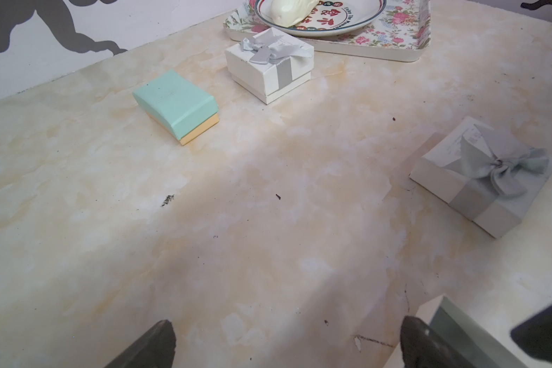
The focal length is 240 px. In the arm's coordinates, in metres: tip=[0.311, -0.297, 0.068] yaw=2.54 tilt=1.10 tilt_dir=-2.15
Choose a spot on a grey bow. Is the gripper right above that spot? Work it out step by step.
Grey bow: pixel (511, 155)
Spot straight below the gripper: (289, 351)
Gap right in the picture ~ 0.174 m
Gap up in the picture ~ 0.116 m
Picture right, in the arm's axes = (cos(yaw), sin(yaw)) = (cos(2.54), sin(2.54)) = (-0.824, 0.566)
Picture up, in the arm's axes = (-sin(yaw), cos(yaw)) = (-0.566, -0.824)
Move = gap right * picture right + gap up * picture up = 0.174 * (-0.824, 0.566) + 0.116 * (-0.566, -0.824) = (-0.209, 0.003) m
Goal = tip + move = (0.311, -0.297) + (-0.209, 0.003) = (0.102, -0.294) m
Length of the move = sqrt((-0.209)**2 + 0.003**2) = 0.209 m
Lined up (within 0.02 m)? 0.209 >= 0.02, so no
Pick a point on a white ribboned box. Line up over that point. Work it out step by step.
White ribboned box: pixel (271, 79)
Spot straight below the gripper: (289, 351)
Gap right in the picture ~ -0.015 m
Gap up in the picture ~ 0.235 m
Picture right, in the arm's axes = (cos(yaw), sin(yaw)) = (cos(2.54), sin(2.54)) = (-0.824, 0.566)
Picture up, in the arm's axes = (-sin(yaw), cos(yaw)) = (-0.566, -0.824)
Move = gap right * picture right + gap up * picture up = -0.015 * (-0.824, 0.566) + 0.235 * (-0.566, -0.824) = (-0.121, -0.202) m
Goal = tip + move = (0.311, -0.297) + (-0.121, -0.202) = (0.190, -0.499) m
Length of the move = sqrt((-0.121)**2 + (-0.202)**2) = 0.235 m
Lined up before moving (within 0.02 m)? 0.235 >= 0.02, so no
